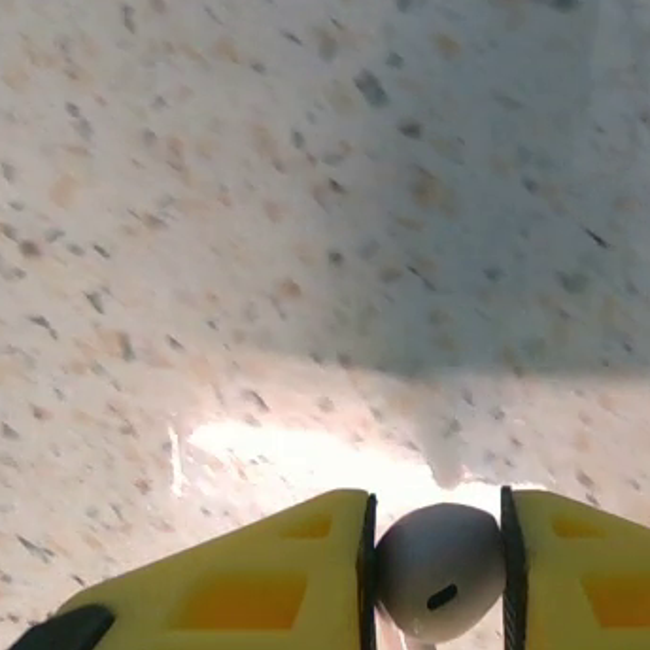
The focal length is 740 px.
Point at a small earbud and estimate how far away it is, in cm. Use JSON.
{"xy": [441, 575], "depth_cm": 8.8}
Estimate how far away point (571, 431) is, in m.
0.12
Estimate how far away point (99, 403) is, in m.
0.12
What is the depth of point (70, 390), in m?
0.12
